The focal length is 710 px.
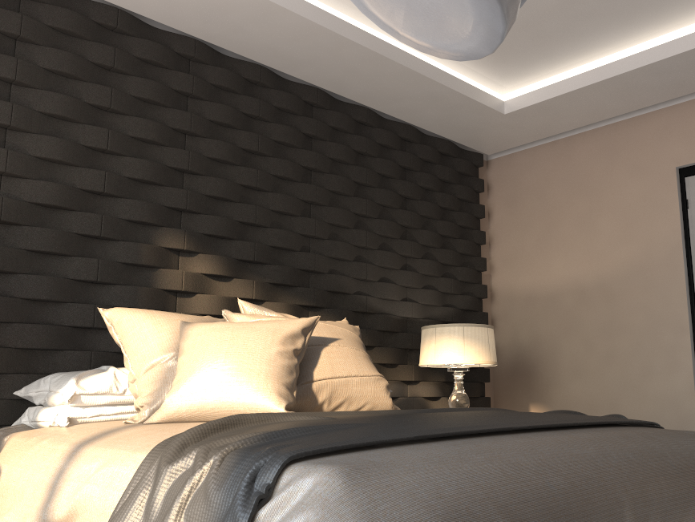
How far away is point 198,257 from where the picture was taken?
3.53 meters

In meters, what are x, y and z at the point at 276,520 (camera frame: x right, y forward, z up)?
(-0.13, 1.34, -0.49)

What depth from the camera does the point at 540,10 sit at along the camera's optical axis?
3.62 meters

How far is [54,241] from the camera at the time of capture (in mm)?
3058

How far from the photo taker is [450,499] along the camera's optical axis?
1.34 meters

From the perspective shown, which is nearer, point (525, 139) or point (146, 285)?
point (146, 285)

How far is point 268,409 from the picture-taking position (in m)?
2.28

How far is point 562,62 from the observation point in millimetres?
4179

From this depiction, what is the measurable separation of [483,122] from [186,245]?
7.30 ft

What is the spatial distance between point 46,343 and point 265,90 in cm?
179

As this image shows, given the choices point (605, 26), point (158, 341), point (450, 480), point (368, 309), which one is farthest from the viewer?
point (368, 309)

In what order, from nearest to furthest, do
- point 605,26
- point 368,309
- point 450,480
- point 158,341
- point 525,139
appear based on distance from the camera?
point 450,480 → point 158,341 → point 605,26 → point 368,309 → point 525,139

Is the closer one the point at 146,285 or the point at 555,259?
the point at 146,285

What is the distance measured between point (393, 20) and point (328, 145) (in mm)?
4021

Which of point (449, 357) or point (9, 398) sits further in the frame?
point (449, 357)

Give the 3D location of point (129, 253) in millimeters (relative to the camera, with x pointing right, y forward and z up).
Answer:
(-977, 3282, 33)

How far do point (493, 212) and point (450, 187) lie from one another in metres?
0.52

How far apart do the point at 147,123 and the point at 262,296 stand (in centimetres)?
102

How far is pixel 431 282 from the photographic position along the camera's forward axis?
4.69 metres

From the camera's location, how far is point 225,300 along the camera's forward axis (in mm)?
3572

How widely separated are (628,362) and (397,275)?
1.56 metres

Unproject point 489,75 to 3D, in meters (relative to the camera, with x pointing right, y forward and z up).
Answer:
(0.90, 4.38, 1.17)

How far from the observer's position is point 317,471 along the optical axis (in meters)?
1.34
